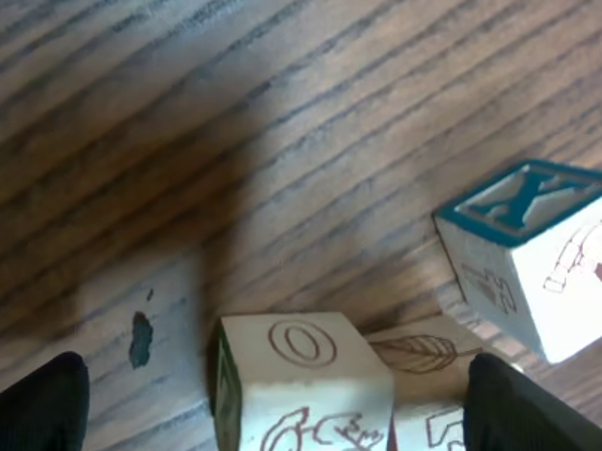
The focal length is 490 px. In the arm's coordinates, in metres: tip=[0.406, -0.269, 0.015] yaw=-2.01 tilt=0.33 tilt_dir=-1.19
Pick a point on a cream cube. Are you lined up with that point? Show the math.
Cream cube: pixel (427, 348)
Spot straight below the gripper: (264, 380)
Gap right in the image ≈ 0.041 m
Gap up in the image ≈ -0.003 m
Image right, in the arm's axes = (cos(yaw), sin(yaw)) = (cos(-2.01), sin(-2.01)) = (-0.425, -0.905)
Image up, in the arm's axes = (-sin(yaw), cos(yaw)) = (0.905, -0.425)
Move = gap right · image right + gap up · image up = 0.041 · (-0.425, -0.905) + (-0.003) · (0.905, -0.425) = (-0.020, -0.036) m
New position = tip + move = (0.406, -0.269) + (-0.020, -0.036) = (0.386, -0.305) m
Distance to move = √((-0.020)² + (-0.036)²) = 0.041 m
Lined up (within 0.02 m)? 0.041 ≥ 0.02, so no
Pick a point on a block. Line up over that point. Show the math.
Block: pixel (541, 230)
Spot straight below the gripper: (264, 380)
Gap right in the image ≈ 0.054 m
Gap up in the image ≈ 0.030 m
Image right, in the arm's axes = (cos(yaw), sin(yaw)) = (cos(-2.01), sin(-2.01)) = (-0.425, -0.905)
Image up, in the arm's axes = (-sin(yaw), cos(yaw)) = (0.905, -0.425)
Move = gap right · image right + gap up · image up = 0.054 · (-0.425, -0.905) + 0.030 · (0.905, -0.425) = (0.004, -0.062) m
New position = tip + move = (0.406, -0.269) + (0.004, -0.062) = (0.410, -0.331) m
Distance to move = √(0.004² + (-0.062)²) = 0.062 m
Lined up to begin with (within 0.02 m)? 0.062 ≥ 0.02, so no
